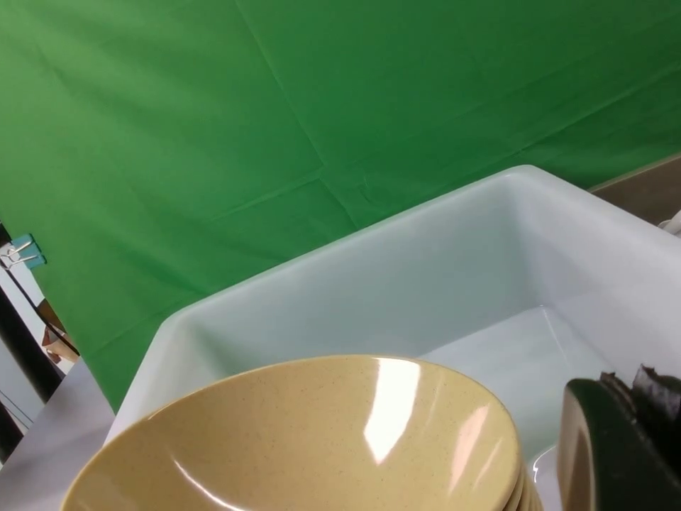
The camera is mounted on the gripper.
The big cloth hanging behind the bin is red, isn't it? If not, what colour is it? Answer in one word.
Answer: Green
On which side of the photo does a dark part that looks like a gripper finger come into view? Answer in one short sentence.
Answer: It comes into view on the right side.
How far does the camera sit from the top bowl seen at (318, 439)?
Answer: 15.7 inches
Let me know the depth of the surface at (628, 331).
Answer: 17.8 inches
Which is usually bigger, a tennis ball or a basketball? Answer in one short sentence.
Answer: A basketball is bigger than a tennis ball.
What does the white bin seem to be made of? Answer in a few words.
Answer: Smooth, hard plastic
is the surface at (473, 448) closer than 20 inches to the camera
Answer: yes
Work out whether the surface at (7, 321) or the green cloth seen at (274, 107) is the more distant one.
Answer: the surface at (7, 321)
